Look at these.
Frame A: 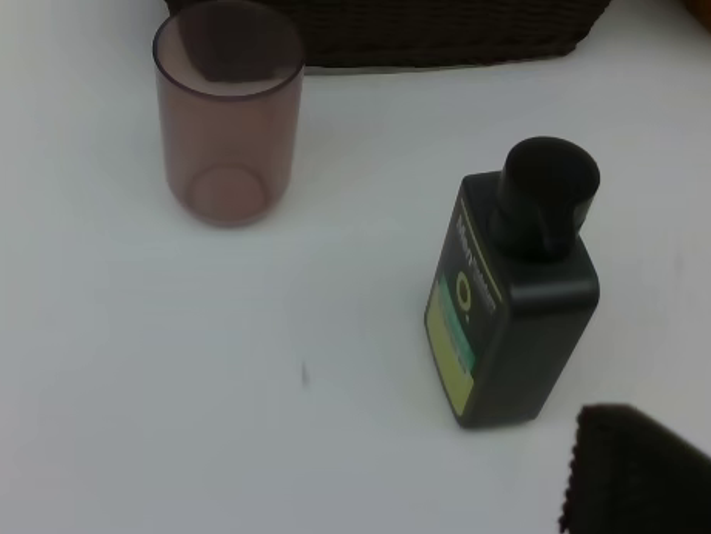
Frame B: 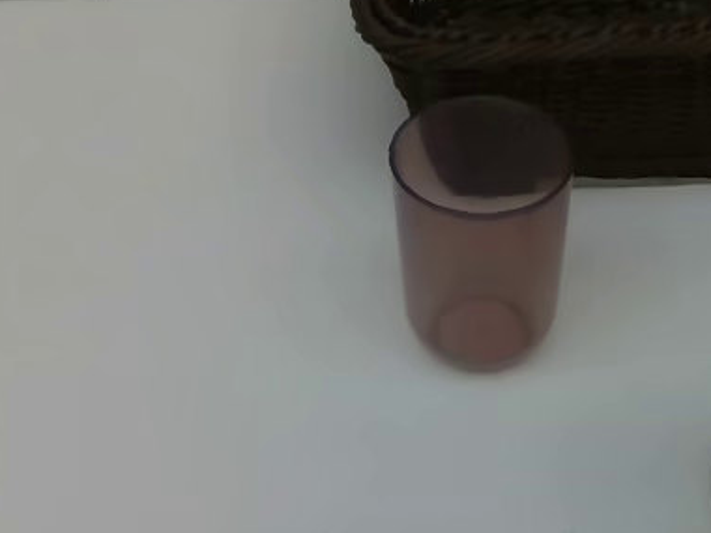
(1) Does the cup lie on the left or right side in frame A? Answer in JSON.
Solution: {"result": "left"}
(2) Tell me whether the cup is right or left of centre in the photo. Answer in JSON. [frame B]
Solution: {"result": "right"}
